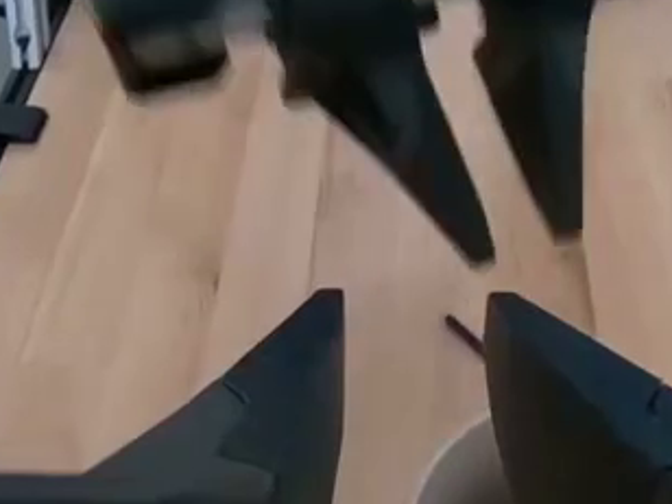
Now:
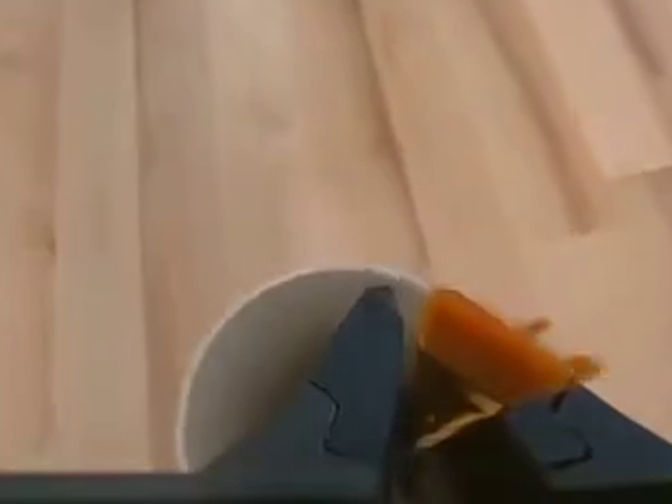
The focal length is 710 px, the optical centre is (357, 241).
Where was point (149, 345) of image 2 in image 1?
hidden
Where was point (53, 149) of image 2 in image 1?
[233, 185]
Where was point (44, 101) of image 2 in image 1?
[232, 136]
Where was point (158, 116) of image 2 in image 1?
[341, 175]
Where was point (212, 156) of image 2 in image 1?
[390, 226]
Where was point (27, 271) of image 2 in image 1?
[186, 301]
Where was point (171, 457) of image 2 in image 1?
out of view
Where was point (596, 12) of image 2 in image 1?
out of view
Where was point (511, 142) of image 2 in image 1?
out of view
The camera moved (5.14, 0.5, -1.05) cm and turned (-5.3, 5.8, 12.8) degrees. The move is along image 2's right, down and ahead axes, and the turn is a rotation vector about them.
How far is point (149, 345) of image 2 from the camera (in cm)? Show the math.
Same point in image 1: hidden, so can't triangulate
Estimated depth ≈ 33.0 cm
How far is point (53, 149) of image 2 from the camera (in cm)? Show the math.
Same point in image 1: (233, 185)
Lens distortion: small
With the camera's turn undone = (233, 185) rotated by (5.3, -5.8, -12.8) degrees = (139, 155)
Shift in x = 139 - 53 = 86 px
Pixels from centre = 139 - 357 = -218 px
Depth = (focal length * move right - pixels from centre * move ahead) / shift = (710 * 5.14 - (-218) * (-1.05)) / 86 = (3649.4 - 228.9) / 86 = 3420.5 / 86 = 39.8 cm
